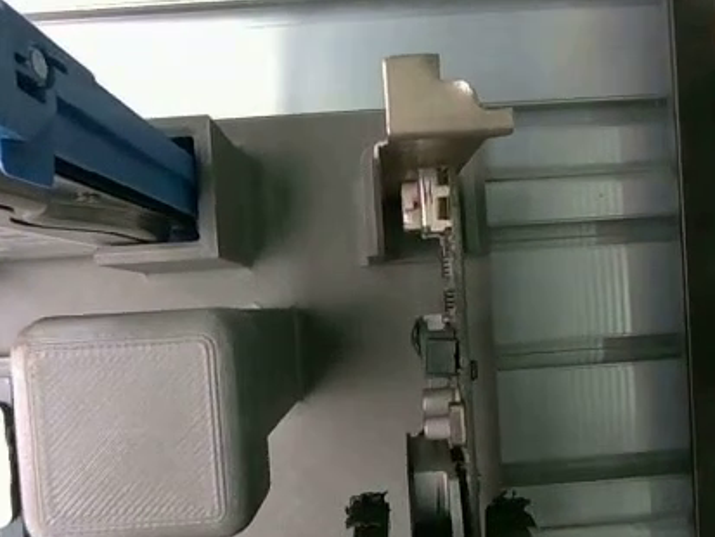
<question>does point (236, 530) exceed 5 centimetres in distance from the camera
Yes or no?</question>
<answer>Yes.</answer>
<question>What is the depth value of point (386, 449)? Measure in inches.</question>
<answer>That's 8.7 inches.</answer>
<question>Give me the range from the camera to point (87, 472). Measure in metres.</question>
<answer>0.082 metres from the camera.</answer>
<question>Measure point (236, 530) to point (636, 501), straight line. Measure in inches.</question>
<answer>Around 7.1 inches, point to point.</answer>
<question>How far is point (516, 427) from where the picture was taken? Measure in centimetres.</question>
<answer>That's 22.4 centimetres.</answer>
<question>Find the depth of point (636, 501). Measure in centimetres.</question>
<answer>22.0 centimetres, roughly.</answer>
